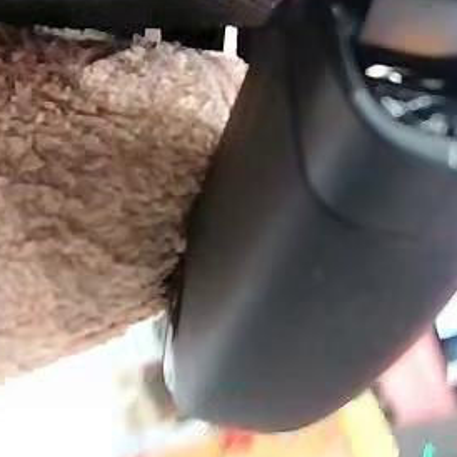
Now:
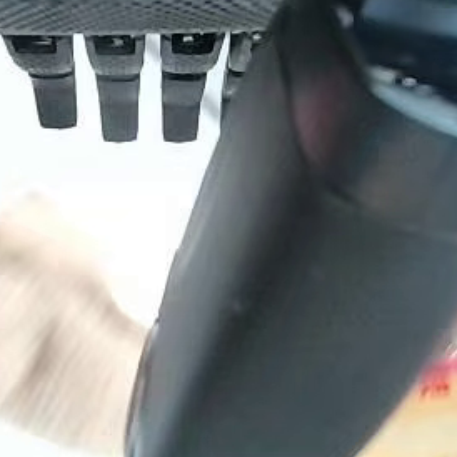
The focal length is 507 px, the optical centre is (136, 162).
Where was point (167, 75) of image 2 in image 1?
moved
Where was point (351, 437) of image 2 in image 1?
on the gripper
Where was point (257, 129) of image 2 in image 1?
on the gripper
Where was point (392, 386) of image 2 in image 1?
on the gripper
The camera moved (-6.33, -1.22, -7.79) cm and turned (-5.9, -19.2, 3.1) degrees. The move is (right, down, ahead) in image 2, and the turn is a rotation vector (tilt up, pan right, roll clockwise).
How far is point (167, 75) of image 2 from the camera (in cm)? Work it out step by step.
Same point in image 1: it moved, so can't triangulate
Depth by eye: about 13.9 cm
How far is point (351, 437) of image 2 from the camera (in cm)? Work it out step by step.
Same point in image 1: it moves with the camera, so can't triangulate
Depth by eye: about 9.5 cm
